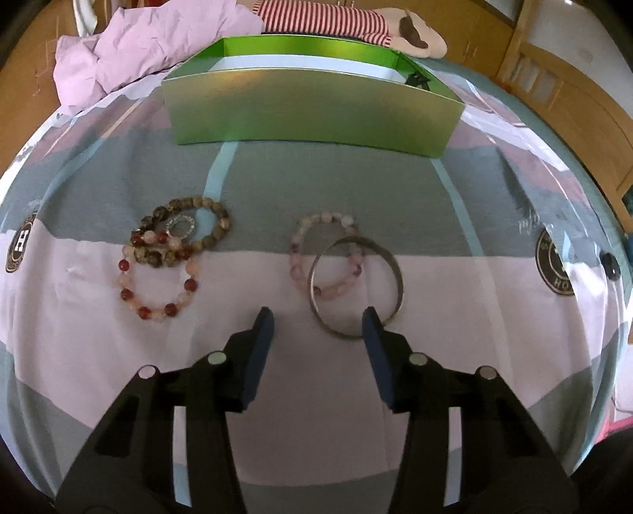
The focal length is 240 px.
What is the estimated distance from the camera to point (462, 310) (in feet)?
0.45

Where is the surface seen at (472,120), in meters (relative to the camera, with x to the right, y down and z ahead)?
(0.286, -0.240, 0.331)

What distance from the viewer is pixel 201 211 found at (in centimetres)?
15.3

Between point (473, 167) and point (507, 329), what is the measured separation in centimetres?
18.6

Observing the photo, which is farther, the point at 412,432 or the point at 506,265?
the point at 506,265

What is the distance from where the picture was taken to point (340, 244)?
0.500ft

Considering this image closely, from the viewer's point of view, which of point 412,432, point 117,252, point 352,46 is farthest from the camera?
point 352,46

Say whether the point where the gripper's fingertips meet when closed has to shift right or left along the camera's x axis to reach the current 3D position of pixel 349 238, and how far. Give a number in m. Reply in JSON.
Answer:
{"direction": "right", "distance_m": 0.022}

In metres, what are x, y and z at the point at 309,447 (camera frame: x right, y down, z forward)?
(-0.003, 0.095, 0.089)

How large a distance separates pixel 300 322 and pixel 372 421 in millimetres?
66

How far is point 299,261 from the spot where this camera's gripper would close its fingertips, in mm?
32

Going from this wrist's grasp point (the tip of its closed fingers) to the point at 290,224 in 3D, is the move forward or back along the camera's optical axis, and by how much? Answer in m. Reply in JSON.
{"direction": "forward", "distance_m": 0.026}

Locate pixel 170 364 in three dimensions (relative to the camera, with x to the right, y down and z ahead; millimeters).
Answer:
(-76, 59, 100)

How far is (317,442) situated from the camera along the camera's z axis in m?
0.09

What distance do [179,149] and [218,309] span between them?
16.2cm

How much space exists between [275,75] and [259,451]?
0.24 meters

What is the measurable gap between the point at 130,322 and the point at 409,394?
0.14m

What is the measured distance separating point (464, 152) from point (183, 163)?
12.10 inches

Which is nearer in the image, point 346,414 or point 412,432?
point 412,432

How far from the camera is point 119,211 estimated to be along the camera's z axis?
0.471 ft

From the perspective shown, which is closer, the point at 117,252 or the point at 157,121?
the point at 117,252

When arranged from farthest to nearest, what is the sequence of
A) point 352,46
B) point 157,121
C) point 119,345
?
point 352,46, point 157,121, point 119,345

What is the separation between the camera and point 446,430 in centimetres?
4.3

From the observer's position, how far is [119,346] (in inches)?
3.84

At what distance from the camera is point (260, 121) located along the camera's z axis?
0.603ft

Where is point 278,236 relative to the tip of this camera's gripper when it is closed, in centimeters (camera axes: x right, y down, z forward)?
(-2.3, -4.4, 2.0)

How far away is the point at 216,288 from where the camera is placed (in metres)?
0.13
